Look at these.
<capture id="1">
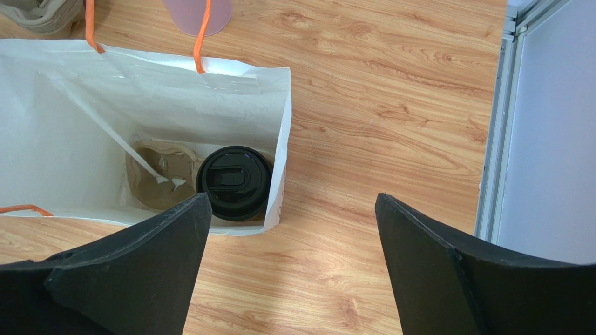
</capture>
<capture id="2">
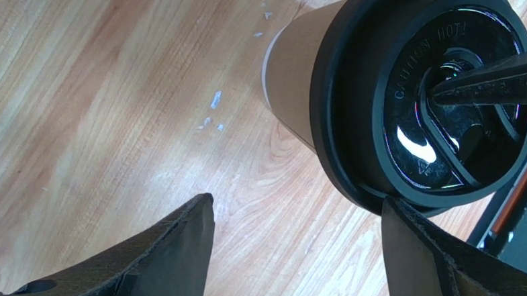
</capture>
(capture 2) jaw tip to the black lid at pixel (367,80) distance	5.1cm
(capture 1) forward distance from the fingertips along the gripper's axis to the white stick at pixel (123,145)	17.8cm
